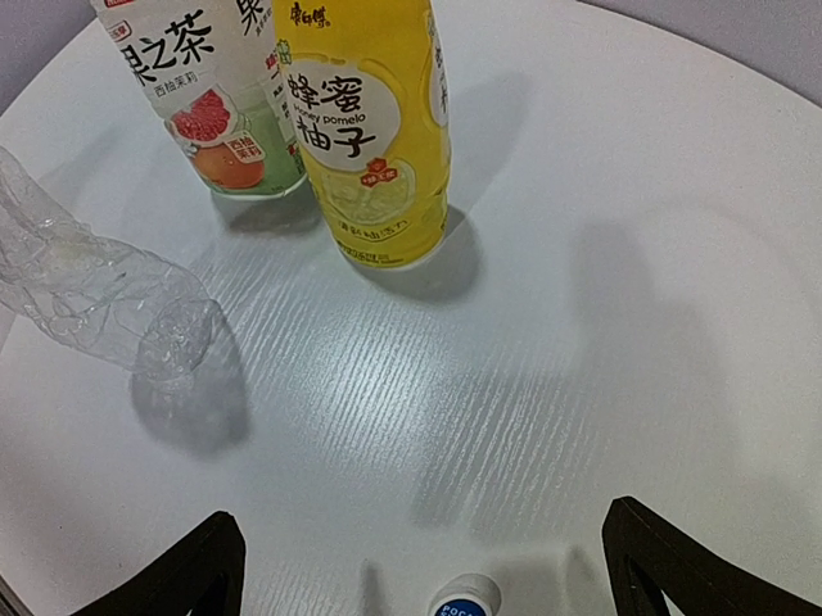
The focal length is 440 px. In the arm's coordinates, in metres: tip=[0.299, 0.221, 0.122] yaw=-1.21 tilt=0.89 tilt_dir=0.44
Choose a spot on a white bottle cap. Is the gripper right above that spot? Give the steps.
White bottle cap: pixel (469, 596)
Where the gripper would land: (432, 510)
Error right in the image ≈ 0.017 m
Error up in the image ≈ -0.043 m
Image right, in the arm's axes = (cos(yaw), sin(yaw)) = (cos(-1.21), sin(-1.21)) = (0.353, -0.936)
Image up, in the arm's axes = (-sin(yaw), cos(yaw)) = (0.936, 0.353)
Move = error right × image right + error up × image up = 0.017 × (0.353, -0.936) + (-0.043) × (0.936, 0.353) = (-0.034, -0.031) m
Target = tip + move = (0.299, 0.221) + (-0.034, -0.031) = (0.265, 0.190) m
Distance to move = √((-0.034)² + (-0.031)²) = 0.046 m
Lined up (within 0.02 m)? 0.046 ≥ 0.02, so no
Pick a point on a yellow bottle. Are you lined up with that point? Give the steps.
Yellow bottle: pixel (361, 60)
Where the gripper would land: (432, 510)
Error right in the image ≈ -0.012 m
Error up in the image ≈ 0.134 m
Image right, in the arm's axes = (cos(yaw), sin(yaw)) = (cos(-1.21), sin(-1.21)) = (0.353, -0.936)
Image up, in the arm's axes = (-sin(yaw), cos(yaw)) = (0.936, 0.353)
Move = error right × image right + error up × image up = -0.012 × (0.353, -0.936) + 0.134 × (0.936, 0.353) = (0.121, 0.059) m
Target = tip + move = (0.299, 0.221) + (0.121, 0.059) = (0.420, 0.280) m
Distance to move = √(0.121² + 0.059²) = 0.135 m
Lined up (within 0.02 m)? 0.135 ≥ 0.02, so no
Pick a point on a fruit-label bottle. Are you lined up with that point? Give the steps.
Fruit-label bottle: pixel (201, 57)
Where the gripper would land: (432, 510)
Error right in the image ≈ -0.093 m
Error up in the image ≈ 0.184 m
Image right, in the arm's axes = (cos(yaw), sin(yaw)) = (cos(-1.21), sin(-1.21)) = (0.353, -0.936)
Image up, in the arm's axes = (-sin(yaw), cos(yaw)) = (0.936, 0.353)
Move = error right × image right + error up × image up = -0.093 × (0.353, -0.936) + 0.184 × (0.936, 0.353) = (0.139, 0.152) m
Target = tip + move = (0.299, 0.221) + (0.139, 0.152) = (0.438, 0.373) m
Distance to move = √(0.139² + 0.152²) = 0.206 m
Lined up (within 0.02 m)? 0.206 ≥ 0.02, so no
